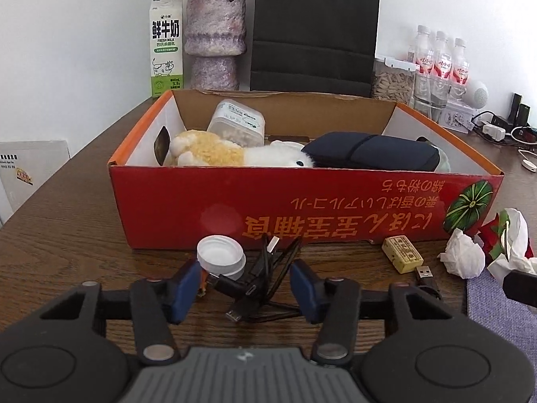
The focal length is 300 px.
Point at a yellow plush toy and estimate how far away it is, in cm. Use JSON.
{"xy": [192, 148], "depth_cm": 23.4}
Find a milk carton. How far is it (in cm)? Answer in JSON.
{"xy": [165, 10], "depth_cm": 53.2}
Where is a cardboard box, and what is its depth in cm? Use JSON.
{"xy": [168, 207], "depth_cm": 19.1}
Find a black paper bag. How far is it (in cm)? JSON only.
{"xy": [315, 8], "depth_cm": 50.4}
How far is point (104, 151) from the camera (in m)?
0.373
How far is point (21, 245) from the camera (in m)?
0.206
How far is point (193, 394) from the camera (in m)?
0.046
